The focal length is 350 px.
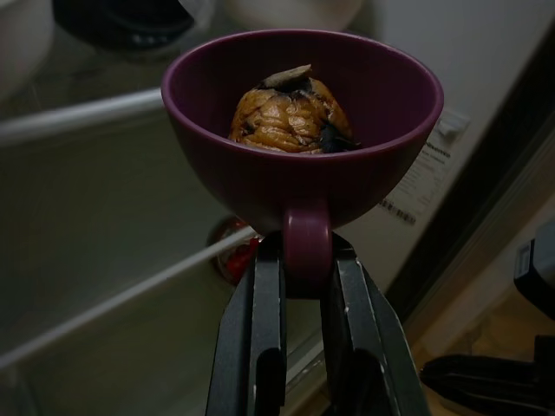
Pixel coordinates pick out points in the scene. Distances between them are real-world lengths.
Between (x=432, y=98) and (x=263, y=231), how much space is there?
76 mm

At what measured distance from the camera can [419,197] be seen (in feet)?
1.520

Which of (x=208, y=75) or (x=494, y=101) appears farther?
(x=494, y=101)

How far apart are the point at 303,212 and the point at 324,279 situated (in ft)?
0.059

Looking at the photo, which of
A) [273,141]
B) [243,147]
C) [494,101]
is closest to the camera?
[243,147]

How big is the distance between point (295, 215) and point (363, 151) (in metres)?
0.024

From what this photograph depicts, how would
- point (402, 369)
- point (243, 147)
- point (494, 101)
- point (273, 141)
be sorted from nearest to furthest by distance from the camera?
point (402, 369)
point (243, 147)
point (273, 141)
point (494, 101)

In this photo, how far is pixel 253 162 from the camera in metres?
0.091

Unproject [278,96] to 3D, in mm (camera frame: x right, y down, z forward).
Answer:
(-1, -44, 142)

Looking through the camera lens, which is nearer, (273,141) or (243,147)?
(243,147)

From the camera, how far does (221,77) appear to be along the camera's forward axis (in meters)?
0.158

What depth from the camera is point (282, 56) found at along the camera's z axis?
0.167 meters

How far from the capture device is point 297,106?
139 millimetres

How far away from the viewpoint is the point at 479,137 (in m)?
0.400

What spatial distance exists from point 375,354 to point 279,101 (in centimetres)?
10.3

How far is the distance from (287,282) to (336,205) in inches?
1.13

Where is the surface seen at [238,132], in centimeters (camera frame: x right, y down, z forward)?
(-1.7, -3.0, 14.3)

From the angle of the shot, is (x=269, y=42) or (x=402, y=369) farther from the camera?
(x=269, y=42)

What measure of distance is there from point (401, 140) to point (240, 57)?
0.322ft

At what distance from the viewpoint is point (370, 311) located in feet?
0.243

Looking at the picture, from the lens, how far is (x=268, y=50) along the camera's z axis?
0.537 ft

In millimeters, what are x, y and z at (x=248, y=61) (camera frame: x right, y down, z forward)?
(-15, -67, 164)

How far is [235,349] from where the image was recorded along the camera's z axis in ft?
0.220
